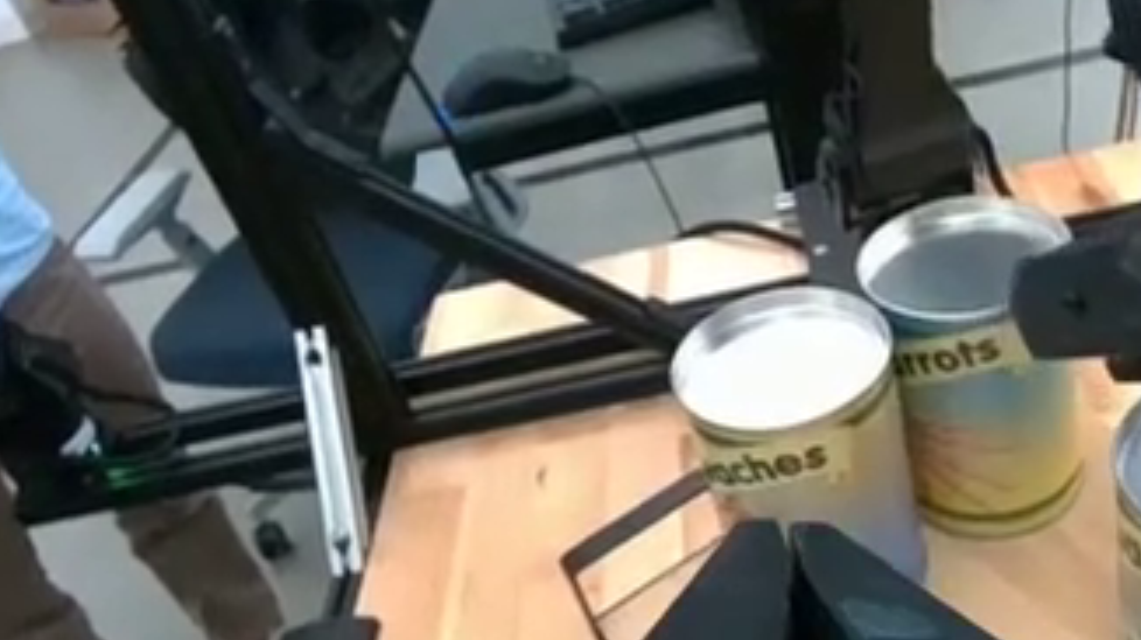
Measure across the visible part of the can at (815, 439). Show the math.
True span ≈ 6.1 cm
Edges: (704, 458), (901, 425)
Span in the image = √((901 − 704)² + (458 − 425)²) = 200 px
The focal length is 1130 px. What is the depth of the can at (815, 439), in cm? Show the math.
Depth = focal length × true span / span in the image = 1130 × 6.1 / 200 = 34.5 cm
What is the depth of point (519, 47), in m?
1.113
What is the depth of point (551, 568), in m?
0.651
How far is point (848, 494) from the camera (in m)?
0.343
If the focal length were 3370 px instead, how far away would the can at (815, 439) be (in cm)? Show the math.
Depth = focal length × true span / span in the image = 3370 × 6.1 / 200 = 102.8 cm
